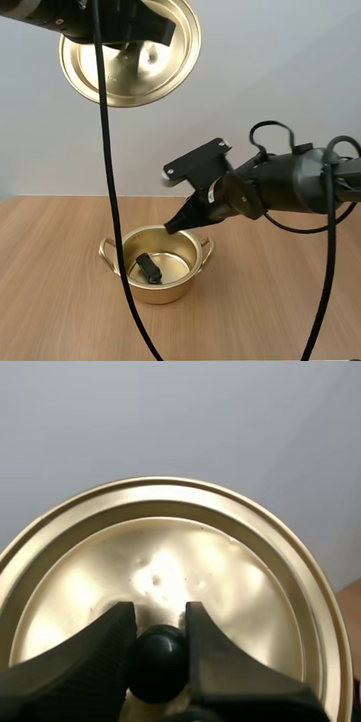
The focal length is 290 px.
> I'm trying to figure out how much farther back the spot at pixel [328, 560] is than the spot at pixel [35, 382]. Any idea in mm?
~328 millimeters.
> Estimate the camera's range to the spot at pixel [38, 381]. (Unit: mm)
~316 millimeters.
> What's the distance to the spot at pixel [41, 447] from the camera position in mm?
~340 millimeters.
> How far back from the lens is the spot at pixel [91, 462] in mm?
~368 millimeters.
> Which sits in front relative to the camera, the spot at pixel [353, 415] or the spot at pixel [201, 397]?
The spot at pixel [201, 397].
